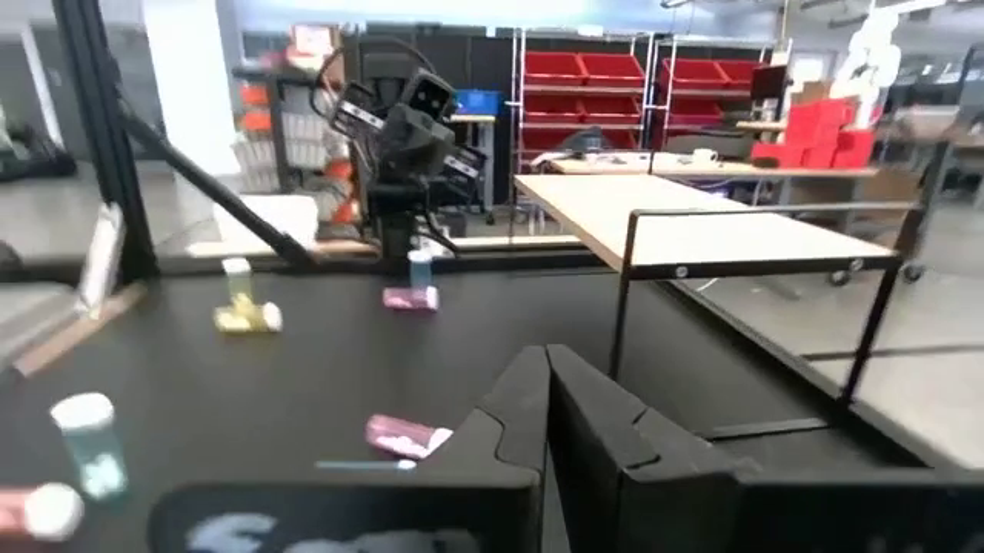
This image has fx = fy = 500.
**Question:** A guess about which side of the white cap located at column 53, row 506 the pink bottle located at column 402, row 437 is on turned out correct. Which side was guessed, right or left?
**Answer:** Right.

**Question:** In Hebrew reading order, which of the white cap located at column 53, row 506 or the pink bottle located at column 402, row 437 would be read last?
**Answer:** The white cap.

